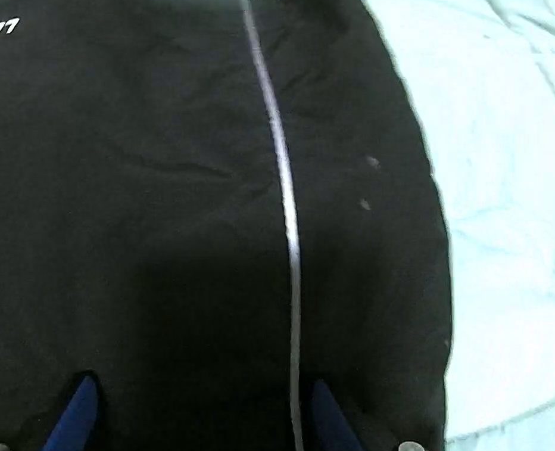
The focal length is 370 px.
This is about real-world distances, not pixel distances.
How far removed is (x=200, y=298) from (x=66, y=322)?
44 mm

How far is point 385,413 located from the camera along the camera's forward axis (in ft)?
0.338

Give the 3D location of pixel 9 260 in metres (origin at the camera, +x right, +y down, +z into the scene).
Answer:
(-0.088, 0.009, 0.099)

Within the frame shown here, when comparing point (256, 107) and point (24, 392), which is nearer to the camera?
point (24, 392)

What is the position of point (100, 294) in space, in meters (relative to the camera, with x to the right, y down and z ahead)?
(-0.055, 0.020, 0.104)

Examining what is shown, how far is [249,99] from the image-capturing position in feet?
0.455

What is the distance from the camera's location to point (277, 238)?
118 mm

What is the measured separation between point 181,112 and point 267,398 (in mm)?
105

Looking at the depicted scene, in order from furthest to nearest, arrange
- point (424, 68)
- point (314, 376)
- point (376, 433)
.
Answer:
1. point (424, 68)
2. point (314, 376)
3. point (376, 433)

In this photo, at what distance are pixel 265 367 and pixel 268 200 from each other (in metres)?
0.054

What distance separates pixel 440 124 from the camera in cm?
23.0

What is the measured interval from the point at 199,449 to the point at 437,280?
98 mm

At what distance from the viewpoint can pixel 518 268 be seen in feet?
0.695

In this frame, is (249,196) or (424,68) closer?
(249,196)

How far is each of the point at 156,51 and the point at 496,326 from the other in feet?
0.776

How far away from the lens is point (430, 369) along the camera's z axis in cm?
11.0

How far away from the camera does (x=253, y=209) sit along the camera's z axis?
120 millimetres

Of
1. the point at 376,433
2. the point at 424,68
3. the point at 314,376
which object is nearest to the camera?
the point at 376,433

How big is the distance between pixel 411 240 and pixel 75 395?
11.8cm

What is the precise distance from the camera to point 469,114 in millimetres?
238

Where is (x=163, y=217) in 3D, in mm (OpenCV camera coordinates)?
(-36, -3, 114)

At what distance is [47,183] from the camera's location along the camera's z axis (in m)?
0.110

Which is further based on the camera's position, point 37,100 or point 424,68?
point 424,68
